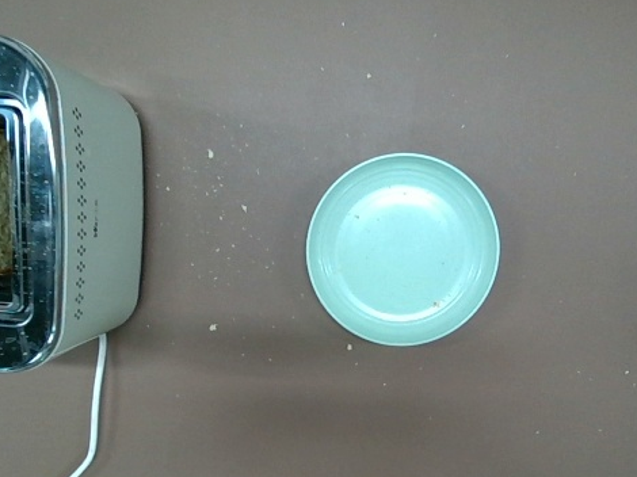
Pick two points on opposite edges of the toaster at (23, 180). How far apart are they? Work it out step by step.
Actual span ≈ 23.8 cm
Edge pixels: (23, 44), (23, 369)
Apparent span = 369 - 44 = 325 px
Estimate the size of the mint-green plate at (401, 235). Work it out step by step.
Actual span ≈ 19.9 cm
Edge pixels: (334, 318), (470, 182)
Apparent span = sqrt((470 - 334)^2 + (318 - 182)^2) = 192 px
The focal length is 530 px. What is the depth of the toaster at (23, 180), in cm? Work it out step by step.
Depth = focal length * actual span / apparent span = 530 * 23.8 / 325 = 38.8 cm
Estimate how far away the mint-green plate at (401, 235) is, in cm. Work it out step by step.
Depth = focal length * actual span / apparent span = 530 * 19.9 / 192 = 54.9 cm
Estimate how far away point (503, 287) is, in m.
0.57
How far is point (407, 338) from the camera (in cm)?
56.6
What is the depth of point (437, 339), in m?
0.58
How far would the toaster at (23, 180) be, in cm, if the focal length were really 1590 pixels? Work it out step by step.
Depth = focal length * actual span / apparent span = 1590 * 23.8 / 325 = 116.4 cm
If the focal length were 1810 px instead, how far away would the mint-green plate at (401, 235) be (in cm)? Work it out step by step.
Depth = focal length * actual span / apparent span = 1810 * 19.9 / 192 = 187.6 cm
